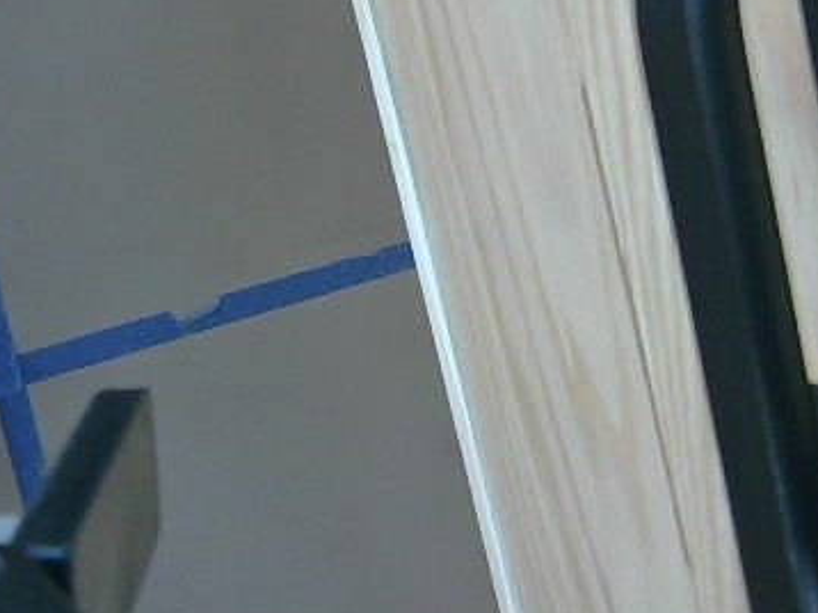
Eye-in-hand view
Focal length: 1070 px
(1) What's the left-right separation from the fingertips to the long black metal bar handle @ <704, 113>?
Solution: Right by 0.026 meters.
